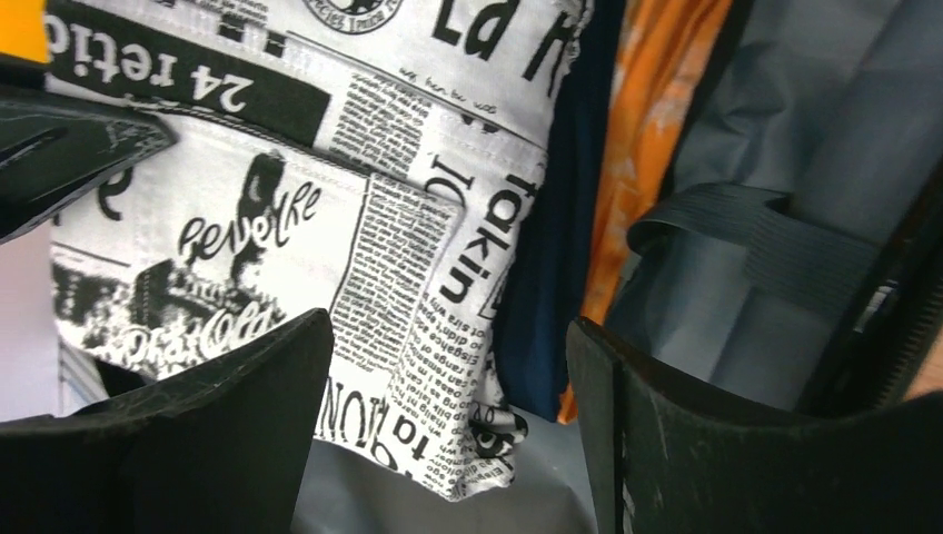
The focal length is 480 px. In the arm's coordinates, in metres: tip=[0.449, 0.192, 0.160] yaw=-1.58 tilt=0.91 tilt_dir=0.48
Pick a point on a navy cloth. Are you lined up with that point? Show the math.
Navy cloth: pixel (545, 289)
Spot straight below the gripper: (507, 300)
Gap right in the picture ≈ 0.008 m
Gap up in the picture ≈ 0.002 m
Picture right, in the arm's axes = (cos(yaw), sin(yaw)) = (cos(-1.58), sin(-1.58)) = (-0.009, -1.000)
Picture up, in the arm's axes = (-sin(yaw), cos(yaw)) = (1.000, -0.009)
Move = gap right · picture right + gap up · picture up = 0.008 · (-0.009, -1.000) + 0.002 · (1.000, -0.009) = (0.002, -0.008) m
Goal = tip + move = (0.449, 0.192) + (0.002, -0.008) = (0.451, 0.184) m
Length of the move = √(0.002² + (-0.008)²) = 0.008 m
Lined up (within 0.02 m)? 0.008 < 0.02, so yes
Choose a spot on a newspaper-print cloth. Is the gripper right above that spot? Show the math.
Newspaper-print cloth: pixel (335, 197)
Spot straight below the gripper: (507, 300)
Gap right in the picture ≈ -0.068 m
Gap up in the picture ≈ 0.040 m
Picture right, in the arm's axes = (cos(yaw), sin(yaw)) = (cos(-1.58), sin(-1.58)) = (-0.009, -1.000)
Picture up, in the arm's axes = (-sin(yaw), cos(yaw)) = (1.000, -0.009)
Move = gap right · picture right + gap up · picture up = -0.068 · (-0.009, -1.000) + 0.040 · (1.000, -0.009) = (0.041, 0.068) m
Goal = tip + move = (0.449, 0.192) + (0.041, 0.068) = (0.490, 0.260) m
Length of the move = √(0.041² + 0.068²) = 0.079 m
Lined up (within 0.02 m)? 0.079 ≥ 0.02, so no
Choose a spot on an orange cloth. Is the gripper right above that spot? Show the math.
Orange cloth: pixel (669, 27)
Spot straight below the gripper: (507, 300)
Gap right in the picture ≈ 0.049 m
Gap up in the picture ≈ 0.105 m
Picture right, in the arm's axes = (cos(yaw), sin(yaw)) = (cos(-1.58), sin(-1.58)) = (-0.009, -1.000)
Picture up, in the arm's axes = (-sin(yaw), cos(yaw)) = (1.000, -0.009)
Move = gap right · picture right + gap up · picture up = 0.049 · (-0.009, -1.000) + 0.105 · (1.000, -0.009) = (0.105, -0.050) m
Goal = tip + move = (0.449, 0.192) + (0.105, -0.050) = (0.554, 0.142) m
Length of the move = √(0.105² + (-0.050)²) = 0.116 m
Lined up (within 0.02 m)? 0.116 ≥ 0.02, so no
